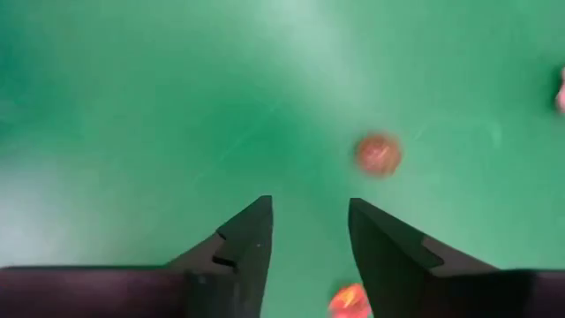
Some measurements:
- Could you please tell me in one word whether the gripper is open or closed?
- Open
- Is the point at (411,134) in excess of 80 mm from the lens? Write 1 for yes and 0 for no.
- 1
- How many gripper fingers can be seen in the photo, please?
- Two fingers
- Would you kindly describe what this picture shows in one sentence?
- A dark gripper is held over a shiny green surface with a few small, blurry reddish and pinkish objects scattered on it.
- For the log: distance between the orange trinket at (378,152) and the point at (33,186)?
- about 202 mm
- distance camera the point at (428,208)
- about 177 mm
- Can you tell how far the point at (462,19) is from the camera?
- about 155 mm
